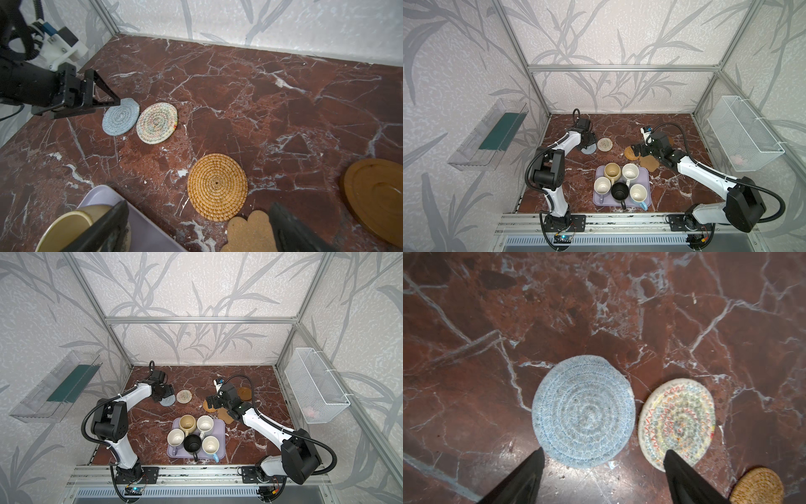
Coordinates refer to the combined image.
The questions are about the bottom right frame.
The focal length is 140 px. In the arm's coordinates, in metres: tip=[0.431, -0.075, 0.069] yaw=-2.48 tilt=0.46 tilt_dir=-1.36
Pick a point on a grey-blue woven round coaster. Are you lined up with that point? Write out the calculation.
Grey-blue woven round coaster: pixel (583, 411)
Going straight down, the gripper lands at: (591, 427)
Error right in the picture: about -0.008 m
Error up in the picture: about 0.017 m
Picture right, in the arm's axes = (cos(yaw), sin(yaw)) = (cos(-2.48), sin(-2.48)) = (-0.789, -0.614)
Picture up, in the arm's axes = (-sin(yaw), cos(yaw)) = (0.614, -0.789)
Move = error right * picture right + error up * picture up = -0.008 * (-0.789, -0.614) + 0.017 * (0.614, -0.789) = (0.017, -0.009) m
Target = tip + move = (0.431, -0.075) + (0.017, -0.009) = (0.448, -0.084) m
Distance to move = sqrt(0.017^2 + (-0.009)^2) = 0.019 m
Lined up (within 0.02 m)? 0.019 < 0.02, so yes
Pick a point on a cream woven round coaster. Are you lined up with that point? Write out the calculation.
Cream woven round coaster: pixel (676, 424)
Going straight down, the gripper lands at: (591, 427)
Error right in the picture: about 0.100 m
Error up in the picture: about -0.005 m (as if seen from straight overhead; perspective puts the point's pixel above the landing spot)
Picture right, in the arm's axes = (cos(yaw), sin(yaw)) = (cos(-2.48), sin(-2.48)) = (-0.789, -0.614)
Picture up, in the arm's axes = (-sin(yaw), cos(yaw)) = (0.614, -0.789)
Move = error right * picture right + error up * picture up = 0.100 * (-0.789, -0.614) + (-0.005) * (0.614, -0.789) = (-0.082, -0.057) m
Target = tip + move = (0.431, -0.075) + (-0.082, -0.057) = (0.349, -0.132) m
Distance to move = sqrt((-0.082)^2 + (-0.057)^2) = 0.100 m
Lined up (within 0.02 m)? 0.100 >= 0.02, so no
